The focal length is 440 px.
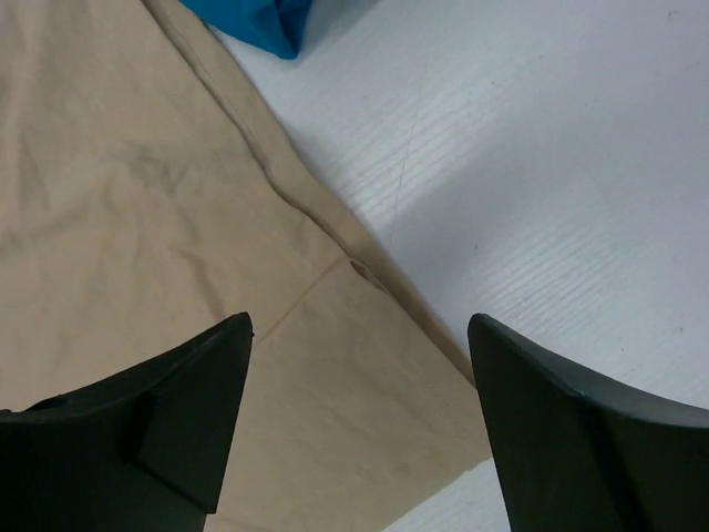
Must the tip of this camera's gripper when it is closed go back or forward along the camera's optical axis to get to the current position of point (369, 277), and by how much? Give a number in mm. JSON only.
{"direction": "forward", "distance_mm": 63}

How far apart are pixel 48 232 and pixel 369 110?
0.186 metres

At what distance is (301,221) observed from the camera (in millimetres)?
212

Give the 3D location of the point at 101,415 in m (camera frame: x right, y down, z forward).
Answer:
(-0.041, 0.022, 0.067)

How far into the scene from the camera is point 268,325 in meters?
0.223

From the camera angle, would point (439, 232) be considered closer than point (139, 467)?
No

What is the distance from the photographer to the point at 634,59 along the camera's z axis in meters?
0.182

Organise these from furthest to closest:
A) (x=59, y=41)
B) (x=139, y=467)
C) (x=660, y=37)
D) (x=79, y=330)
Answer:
(x=79, y=330), (x=59, y=41), (x=660, y=37), (x=139, y=467)

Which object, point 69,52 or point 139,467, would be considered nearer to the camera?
point 139,467

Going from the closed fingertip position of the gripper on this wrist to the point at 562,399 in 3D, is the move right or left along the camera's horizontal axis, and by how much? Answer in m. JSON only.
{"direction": "right", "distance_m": 0.039}

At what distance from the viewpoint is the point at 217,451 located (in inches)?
4.62

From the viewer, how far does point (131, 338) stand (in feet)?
0.776

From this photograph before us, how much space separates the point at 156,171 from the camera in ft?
0.721

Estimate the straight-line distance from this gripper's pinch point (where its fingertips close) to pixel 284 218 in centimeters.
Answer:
8.6

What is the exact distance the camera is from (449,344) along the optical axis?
0.695 feet

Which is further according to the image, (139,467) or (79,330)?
(79,330)

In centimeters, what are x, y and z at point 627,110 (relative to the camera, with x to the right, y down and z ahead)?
(11.3, -7.0, 18.5)

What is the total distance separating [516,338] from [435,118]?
11.8cm

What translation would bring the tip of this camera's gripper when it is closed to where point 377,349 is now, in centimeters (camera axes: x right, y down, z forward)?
(0.8, 2.0, 6.8)

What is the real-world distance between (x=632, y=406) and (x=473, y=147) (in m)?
0.147

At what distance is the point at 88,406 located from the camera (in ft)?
0.238

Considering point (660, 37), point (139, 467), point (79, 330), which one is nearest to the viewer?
point (139, 467)

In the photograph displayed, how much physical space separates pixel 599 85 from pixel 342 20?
116mm

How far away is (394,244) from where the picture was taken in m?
0.208

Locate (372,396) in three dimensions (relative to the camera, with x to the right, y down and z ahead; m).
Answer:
(0.005, 0.062, 0.221)

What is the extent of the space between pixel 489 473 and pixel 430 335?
7.8cm

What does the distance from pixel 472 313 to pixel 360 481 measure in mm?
108
